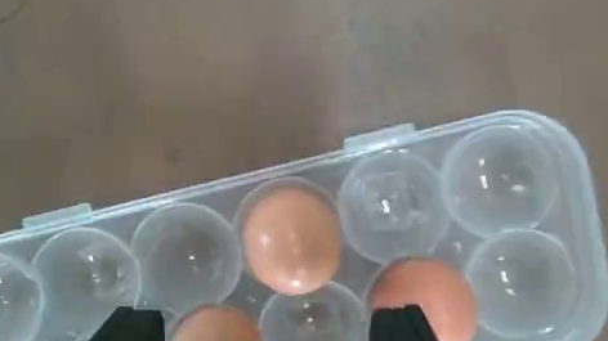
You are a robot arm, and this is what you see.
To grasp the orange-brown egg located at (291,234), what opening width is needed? 4.0 centimeters, roughly.
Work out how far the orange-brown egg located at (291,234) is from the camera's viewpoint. I'd say 20.2 centimeters.
